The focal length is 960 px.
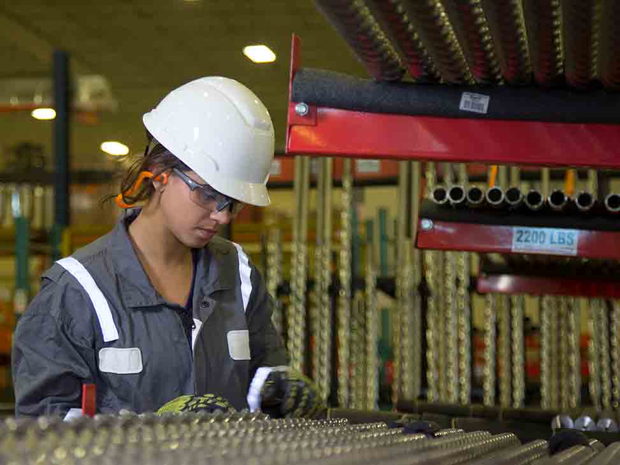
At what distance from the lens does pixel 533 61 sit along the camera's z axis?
2127 millimetres

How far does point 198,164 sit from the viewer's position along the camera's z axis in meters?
2.84

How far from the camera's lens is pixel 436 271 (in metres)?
5.84

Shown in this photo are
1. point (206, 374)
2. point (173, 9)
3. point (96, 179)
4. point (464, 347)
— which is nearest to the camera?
point (206, 374)

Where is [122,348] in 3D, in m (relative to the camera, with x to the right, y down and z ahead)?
(-0.52, 0.32, 2.64)

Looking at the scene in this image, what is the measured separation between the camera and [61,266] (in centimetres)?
270

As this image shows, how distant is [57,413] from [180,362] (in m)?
0.43

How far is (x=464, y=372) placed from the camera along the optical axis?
5.67 metres

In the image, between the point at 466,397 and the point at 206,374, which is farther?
the point at 466,397

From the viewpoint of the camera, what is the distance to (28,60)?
14.4 meters

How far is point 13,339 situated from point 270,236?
4000mm

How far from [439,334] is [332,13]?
164 inches

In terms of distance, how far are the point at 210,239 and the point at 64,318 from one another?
0.53m

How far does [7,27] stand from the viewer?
503 inches

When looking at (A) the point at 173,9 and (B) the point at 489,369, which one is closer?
(B) the point at 489,369

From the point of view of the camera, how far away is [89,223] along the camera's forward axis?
11.0m

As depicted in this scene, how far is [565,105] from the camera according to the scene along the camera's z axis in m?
2.23

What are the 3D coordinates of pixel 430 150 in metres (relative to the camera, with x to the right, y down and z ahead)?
(0.29, -0.20, 2.28)

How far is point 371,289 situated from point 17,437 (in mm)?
4692

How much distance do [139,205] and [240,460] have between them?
182 cm

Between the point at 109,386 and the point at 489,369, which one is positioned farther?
the point at 489,369

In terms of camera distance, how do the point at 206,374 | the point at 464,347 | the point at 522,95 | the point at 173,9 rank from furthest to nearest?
the point at 173,9
the point at 464,347
the point at 206,374
the point at 522,95

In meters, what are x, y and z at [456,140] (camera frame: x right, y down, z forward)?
(0.35, -0.22, 2.28)
